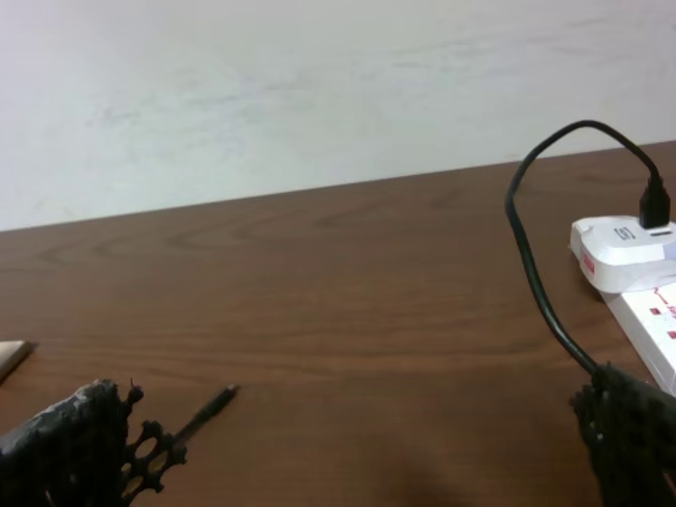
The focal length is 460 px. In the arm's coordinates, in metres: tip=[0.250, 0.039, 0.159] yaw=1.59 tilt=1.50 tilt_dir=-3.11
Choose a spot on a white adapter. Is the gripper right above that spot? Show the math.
White adapter: at (631, 244)
Where the gripper would land: below the image
Offset right in the image ≈ 0.178 m
Offset up in the image ≈ 0.205 m
Image right, in the arm's axes = (cos(yaw), sin(yaw)) = (cos(1.59), sin(1.59)) = (-0.019, 1.000)
Image up, in the arm's axes = (-sin(yaw), cos(yaw)) = (-1.000, -0.019)
Move = offset right * image right + offset up * image up = 0.178 * (-0.019, 1.000) + 0.205 * (-1.000, -0.019) = (-0.208, 0.174) m
Goal = tip + move = (0.250, 0.039) + (-0.208, 0.174) = (0.042, 0.213) m
Distance to move = sqrt((-0.208)^2 + 0.174^2) = 0.271 m
Lined up (within 0.02 m)? 0.271 >= 0.02, so no
